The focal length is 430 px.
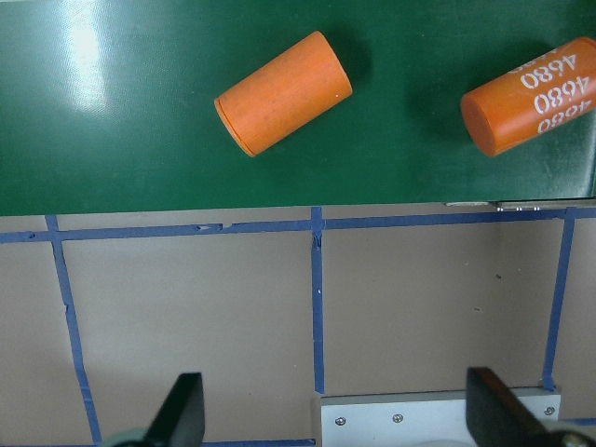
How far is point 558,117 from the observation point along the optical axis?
269mm

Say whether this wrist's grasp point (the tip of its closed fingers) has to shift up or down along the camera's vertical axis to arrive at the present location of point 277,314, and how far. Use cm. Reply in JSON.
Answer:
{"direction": "down", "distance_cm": 3.2}

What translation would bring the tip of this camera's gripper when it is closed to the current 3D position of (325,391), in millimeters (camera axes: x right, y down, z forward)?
(15, 118, 294)

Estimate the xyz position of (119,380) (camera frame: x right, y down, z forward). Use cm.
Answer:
(-18.6, 16.2, 44.8)

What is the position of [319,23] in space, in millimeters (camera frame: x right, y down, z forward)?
(14, -137, 297)

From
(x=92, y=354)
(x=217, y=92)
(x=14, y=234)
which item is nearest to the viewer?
(x=217, y=92)

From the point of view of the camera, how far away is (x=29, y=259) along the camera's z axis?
1.338ft

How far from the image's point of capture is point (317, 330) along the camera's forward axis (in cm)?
43.3

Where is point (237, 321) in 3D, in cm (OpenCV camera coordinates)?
(-6.2, 9.7, 42.9)

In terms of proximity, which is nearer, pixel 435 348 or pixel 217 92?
pixel 217 92

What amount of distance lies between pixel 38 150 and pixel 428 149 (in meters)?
0.286

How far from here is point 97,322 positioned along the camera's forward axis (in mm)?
428

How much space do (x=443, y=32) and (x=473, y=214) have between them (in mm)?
171

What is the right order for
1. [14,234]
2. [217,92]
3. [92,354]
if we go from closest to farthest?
[217,92], [14,234], [92,354]

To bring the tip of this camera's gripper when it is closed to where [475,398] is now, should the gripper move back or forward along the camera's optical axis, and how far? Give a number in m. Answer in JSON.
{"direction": "back", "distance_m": 0.023}

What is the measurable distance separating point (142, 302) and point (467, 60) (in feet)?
1.157

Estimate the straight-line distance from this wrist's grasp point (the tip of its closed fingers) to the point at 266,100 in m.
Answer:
0.177

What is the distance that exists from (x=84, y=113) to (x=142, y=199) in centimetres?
7.3

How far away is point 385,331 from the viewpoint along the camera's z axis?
434 mm

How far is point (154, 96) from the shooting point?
30.8 cm

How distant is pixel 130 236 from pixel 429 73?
0.291 m

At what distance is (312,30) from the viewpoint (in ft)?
0.978

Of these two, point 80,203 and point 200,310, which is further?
point 200,310

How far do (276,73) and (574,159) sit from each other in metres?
0.230

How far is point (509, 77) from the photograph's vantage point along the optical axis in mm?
271

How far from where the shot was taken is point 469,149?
32.0 cm
